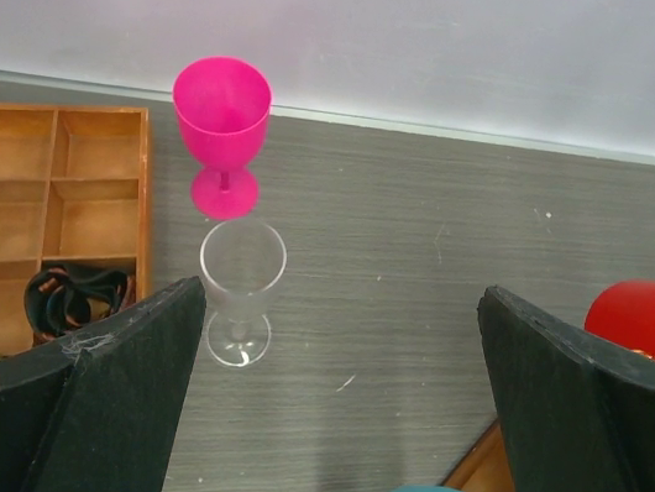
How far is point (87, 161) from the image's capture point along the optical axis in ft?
1.76

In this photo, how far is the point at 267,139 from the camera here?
598 mm

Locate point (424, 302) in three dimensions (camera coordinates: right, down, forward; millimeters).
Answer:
(110, 64, 548)

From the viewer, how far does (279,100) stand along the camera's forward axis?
2.052ft

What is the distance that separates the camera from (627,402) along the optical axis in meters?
0.07

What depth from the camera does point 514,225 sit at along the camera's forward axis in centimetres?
61.5

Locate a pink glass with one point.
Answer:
(221, 110)

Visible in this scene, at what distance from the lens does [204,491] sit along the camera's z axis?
43.6 cm

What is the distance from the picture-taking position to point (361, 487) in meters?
0.46

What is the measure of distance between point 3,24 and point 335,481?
0.58 m

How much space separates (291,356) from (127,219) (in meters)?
0.22

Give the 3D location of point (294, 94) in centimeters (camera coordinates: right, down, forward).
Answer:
(-4.2, -19.4, 61.9)

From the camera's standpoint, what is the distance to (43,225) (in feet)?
1.50

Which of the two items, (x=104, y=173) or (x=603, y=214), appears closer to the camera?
(x=104, y=173)

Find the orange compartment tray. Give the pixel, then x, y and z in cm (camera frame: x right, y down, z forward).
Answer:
(51,123), at (-29.4, -13.1, 52.0)

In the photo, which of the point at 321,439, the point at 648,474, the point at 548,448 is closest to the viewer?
the point at 648,474

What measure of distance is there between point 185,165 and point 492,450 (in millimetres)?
454

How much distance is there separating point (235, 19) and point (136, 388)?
49.7cm

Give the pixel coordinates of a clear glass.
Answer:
(241,273)

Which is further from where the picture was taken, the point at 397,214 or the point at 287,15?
the point at 397,214
